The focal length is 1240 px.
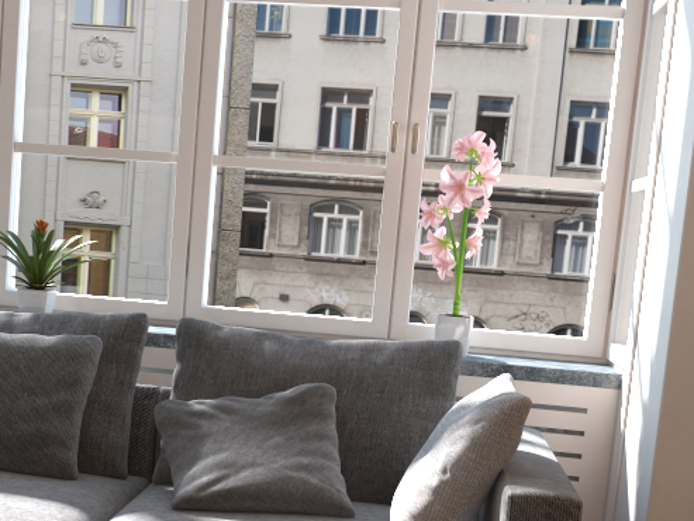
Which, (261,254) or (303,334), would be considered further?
(261,254)

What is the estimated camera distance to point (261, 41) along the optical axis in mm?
59874

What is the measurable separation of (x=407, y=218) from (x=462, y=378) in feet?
1.98

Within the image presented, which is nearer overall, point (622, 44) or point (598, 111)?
point (622, 44)

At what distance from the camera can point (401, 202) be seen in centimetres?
414

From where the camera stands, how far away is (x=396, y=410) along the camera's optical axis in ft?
11.3

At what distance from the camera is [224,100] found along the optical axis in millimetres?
59102

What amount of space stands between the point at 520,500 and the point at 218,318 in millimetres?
1775

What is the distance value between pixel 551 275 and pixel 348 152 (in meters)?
10.9

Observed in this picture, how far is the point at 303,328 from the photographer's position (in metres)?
4.15

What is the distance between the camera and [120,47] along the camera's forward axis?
59.8 m

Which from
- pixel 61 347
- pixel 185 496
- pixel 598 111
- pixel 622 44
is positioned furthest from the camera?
pixel 598 111

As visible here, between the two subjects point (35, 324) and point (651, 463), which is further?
point (35, 324)

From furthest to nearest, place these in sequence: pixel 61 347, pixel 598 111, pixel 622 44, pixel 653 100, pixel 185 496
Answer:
1. pixel 598 111
2. pixel 653 100
3. pixel 622 44
4. pixel 61 347
5. pixel 185 496

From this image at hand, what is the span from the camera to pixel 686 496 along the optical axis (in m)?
3.14

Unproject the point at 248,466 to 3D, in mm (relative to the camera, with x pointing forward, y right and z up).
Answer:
(3148, -250, -526)

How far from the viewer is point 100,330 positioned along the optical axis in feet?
11.8

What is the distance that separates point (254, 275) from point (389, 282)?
183ft

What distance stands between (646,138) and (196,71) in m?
10.1

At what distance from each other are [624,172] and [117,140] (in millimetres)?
57218

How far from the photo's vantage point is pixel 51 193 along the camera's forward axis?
197 ft

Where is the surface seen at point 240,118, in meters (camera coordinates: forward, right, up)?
(58.96, -5.03, 6.55)

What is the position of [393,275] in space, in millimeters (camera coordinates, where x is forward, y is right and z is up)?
(4142, 150, -51)
